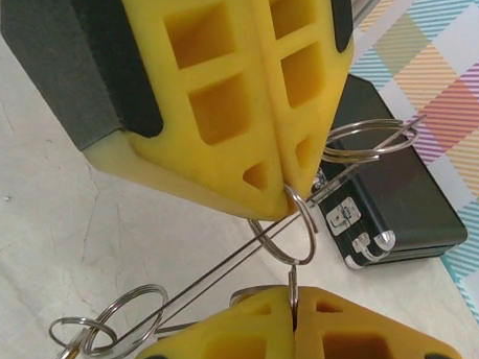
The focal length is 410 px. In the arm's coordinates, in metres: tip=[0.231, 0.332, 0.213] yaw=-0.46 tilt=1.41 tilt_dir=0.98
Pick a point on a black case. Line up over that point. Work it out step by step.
Black case: pixel (404, 199)
Going straight down, the gripper lands: below the image
Error right in the image ≈ 0.259 m
Error up in the image ≈ 0.298 m
Image right, in the arm's axes = (cos(yaw), sin(yaw)) = (cos(-0.46), sin(-0.46)) = (0.896, -0.444)
Image up, in the arm's axes = (-sin(yaw), cos(yaw)) = (0.444, 0.896)
Move = error right × image right + error up × image up = 0.259 × (0.896, -0.444) + 0.298 × (0.444, 0.896) = (0.364, 0.152) m
Target = tip + move = (0.231, 0.332) + (0.364, 0.152) = (0.595, 0.484) m
Length of the move = √(0.364² + 0.152²) = 0.394 m
Already lined up (within 0.02 m)? 0.394 ≥ 0.02, so no
